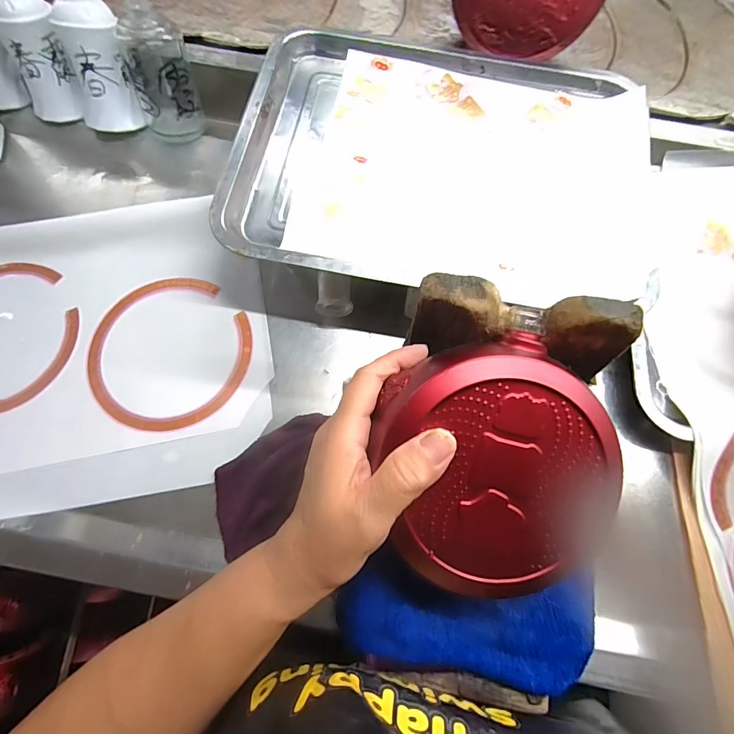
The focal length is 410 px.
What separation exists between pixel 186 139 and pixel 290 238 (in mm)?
216

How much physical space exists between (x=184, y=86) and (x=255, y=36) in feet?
0.339

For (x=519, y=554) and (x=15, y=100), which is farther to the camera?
(x=15, y=100)

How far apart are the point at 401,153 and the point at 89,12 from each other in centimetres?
30.0

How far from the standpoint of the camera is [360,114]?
37.6 centimetres

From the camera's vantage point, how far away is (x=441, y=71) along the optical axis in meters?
0.385

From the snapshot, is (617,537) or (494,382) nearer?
(494,382)

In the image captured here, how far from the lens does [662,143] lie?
40.4 centimetres

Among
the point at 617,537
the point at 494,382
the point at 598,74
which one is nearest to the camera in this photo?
the point at 494,382

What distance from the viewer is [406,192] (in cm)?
35.9

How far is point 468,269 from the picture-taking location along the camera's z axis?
323 mm

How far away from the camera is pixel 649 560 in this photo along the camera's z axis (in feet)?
1.027

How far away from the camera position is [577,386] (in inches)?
8.34

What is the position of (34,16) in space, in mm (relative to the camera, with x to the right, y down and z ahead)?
(-297, -313, 362)

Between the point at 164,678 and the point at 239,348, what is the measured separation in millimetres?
230

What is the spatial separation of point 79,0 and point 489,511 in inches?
20.91

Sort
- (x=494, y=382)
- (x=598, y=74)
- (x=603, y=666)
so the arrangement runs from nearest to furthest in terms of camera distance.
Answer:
(x=494, y=382) < (x=603, y=666) < (x=598, y=74)

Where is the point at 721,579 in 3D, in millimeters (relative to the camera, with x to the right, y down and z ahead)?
(265, 159, 302)

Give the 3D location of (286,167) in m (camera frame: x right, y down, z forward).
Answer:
(-0.070, -0.174, 0.354)

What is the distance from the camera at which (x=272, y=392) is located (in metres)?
0.347

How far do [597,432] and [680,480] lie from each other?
0.604 ft

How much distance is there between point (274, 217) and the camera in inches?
13.22
